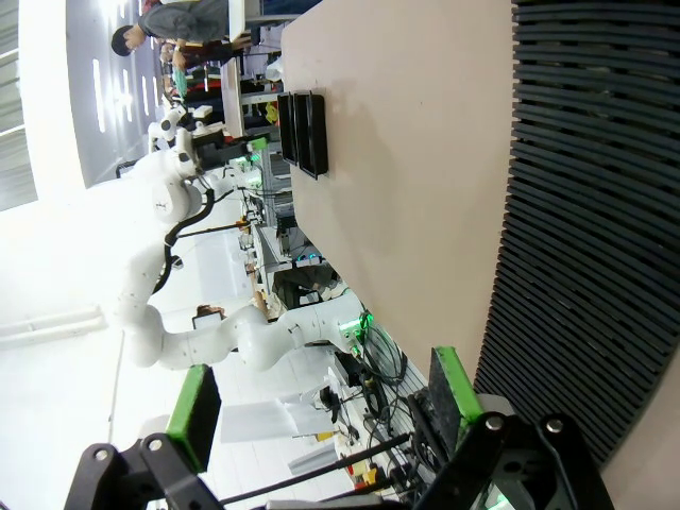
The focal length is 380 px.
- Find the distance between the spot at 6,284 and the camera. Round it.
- 11 ft
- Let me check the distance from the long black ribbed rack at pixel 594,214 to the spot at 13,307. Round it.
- 17 ft
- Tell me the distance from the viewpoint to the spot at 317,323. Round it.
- 4 ft
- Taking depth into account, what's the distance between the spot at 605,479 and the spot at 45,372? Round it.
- 15 ft
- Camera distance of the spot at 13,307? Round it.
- 11 ft
